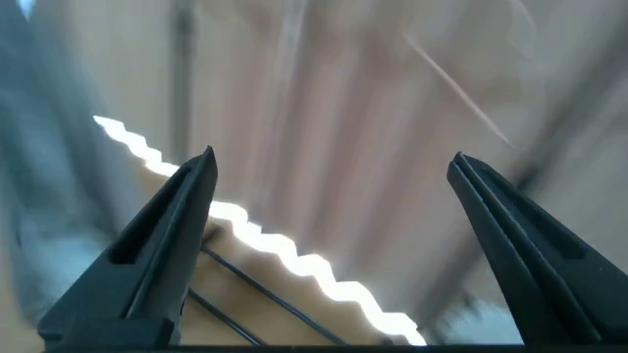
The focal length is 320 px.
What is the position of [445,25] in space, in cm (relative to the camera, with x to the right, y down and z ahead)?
(28.5, -33.2, 68.7)

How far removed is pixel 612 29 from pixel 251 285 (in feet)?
3.697

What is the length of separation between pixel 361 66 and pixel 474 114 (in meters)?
0.297

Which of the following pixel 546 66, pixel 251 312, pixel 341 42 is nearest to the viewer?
pixel 546 66

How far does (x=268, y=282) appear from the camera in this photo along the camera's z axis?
1133mm

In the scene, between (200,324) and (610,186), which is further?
(200,324)

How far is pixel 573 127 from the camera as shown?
2.184ft

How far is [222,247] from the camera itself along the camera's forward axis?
1207 mm

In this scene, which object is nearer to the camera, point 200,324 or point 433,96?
point 433,96

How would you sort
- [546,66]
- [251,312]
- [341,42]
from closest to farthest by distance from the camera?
[546,66] → [341,42] → [251,312]

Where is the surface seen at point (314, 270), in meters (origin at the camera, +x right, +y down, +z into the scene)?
(0.001, 0.345, 1.206)

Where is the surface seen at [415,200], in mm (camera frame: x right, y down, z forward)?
(292, 63, 920)

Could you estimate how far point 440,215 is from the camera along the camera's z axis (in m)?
0.902

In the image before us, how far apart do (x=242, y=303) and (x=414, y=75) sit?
87.2 centimetres

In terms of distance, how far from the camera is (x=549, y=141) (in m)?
0.695

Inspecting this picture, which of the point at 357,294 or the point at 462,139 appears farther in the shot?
the point at 357,294

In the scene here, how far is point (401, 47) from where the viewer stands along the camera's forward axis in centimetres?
75.0

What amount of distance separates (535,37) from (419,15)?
233mm

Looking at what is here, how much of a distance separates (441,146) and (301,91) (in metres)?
0.415

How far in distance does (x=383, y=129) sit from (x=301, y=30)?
0.344m

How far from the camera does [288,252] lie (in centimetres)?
122.9

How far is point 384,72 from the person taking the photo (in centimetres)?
79.6

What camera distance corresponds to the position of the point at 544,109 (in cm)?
67.7
